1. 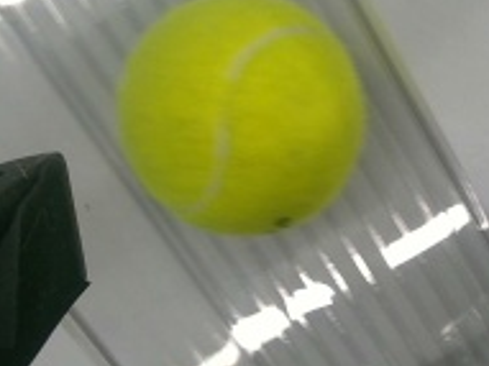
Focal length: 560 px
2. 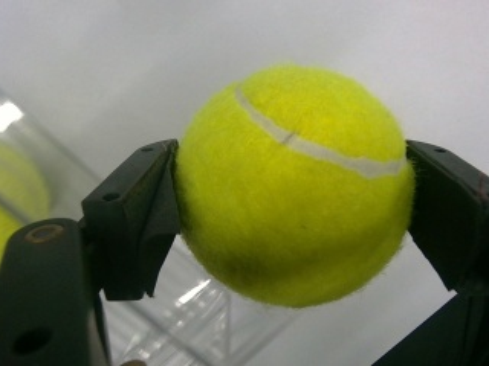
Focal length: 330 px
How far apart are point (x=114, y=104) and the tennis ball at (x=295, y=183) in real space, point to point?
around 15.1cm
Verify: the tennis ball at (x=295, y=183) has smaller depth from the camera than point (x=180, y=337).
yes
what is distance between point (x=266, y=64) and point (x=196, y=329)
around 17.4cm
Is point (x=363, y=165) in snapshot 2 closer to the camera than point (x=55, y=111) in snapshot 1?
yes
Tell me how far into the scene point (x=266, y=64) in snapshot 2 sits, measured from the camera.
around 18.8cm
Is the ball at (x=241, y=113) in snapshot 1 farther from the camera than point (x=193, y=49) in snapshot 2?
no
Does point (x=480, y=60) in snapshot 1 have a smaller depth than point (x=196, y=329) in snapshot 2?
yes
